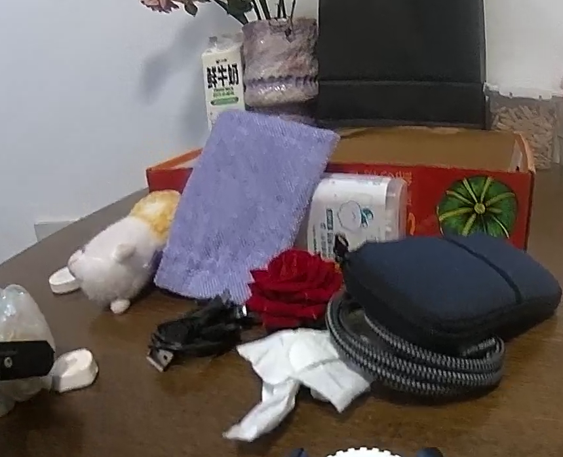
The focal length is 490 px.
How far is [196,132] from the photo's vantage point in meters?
1.04

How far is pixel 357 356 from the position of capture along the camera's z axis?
204mm

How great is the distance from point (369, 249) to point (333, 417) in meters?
0.08

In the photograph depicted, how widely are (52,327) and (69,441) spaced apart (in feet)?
0.47

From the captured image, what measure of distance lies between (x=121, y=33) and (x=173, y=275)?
3.037 feet

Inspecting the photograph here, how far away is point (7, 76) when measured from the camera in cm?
127.2

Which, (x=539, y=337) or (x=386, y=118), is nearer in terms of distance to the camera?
(x=539, y=337)

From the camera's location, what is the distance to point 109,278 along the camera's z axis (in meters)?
0.33

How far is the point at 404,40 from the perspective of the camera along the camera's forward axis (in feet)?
2.27

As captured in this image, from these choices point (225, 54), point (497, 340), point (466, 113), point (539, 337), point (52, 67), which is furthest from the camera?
point (52, 67)

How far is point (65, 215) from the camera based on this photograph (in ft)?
4.36

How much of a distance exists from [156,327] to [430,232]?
0.21 meters

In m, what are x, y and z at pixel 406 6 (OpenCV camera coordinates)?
(0.170, -0.348, 0.674)

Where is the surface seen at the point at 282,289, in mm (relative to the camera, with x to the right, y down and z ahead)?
(1, 34, 270)

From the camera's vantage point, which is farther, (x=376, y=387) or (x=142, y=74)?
(x=142, y=74)

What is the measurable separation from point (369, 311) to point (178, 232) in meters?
0.18

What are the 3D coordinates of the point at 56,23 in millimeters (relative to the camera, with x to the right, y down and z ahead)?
(-609, -575, 1130)

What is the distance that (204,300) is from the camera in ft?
1.08

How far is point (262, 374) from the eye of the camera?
0.21m

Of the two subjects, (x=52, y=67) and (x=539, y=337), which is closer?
(x=539, y=337)

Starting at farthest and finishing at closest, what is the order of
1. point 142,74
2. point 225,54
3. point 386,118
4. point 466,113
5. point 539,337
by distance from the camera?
1. point 142,74
2. point 225,54
3. point 386,118
4. point 466,113
5. point 539,337

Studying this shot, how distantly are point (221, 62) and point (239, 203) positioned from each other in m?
0.59

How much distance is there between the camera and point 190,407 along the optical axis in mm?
223
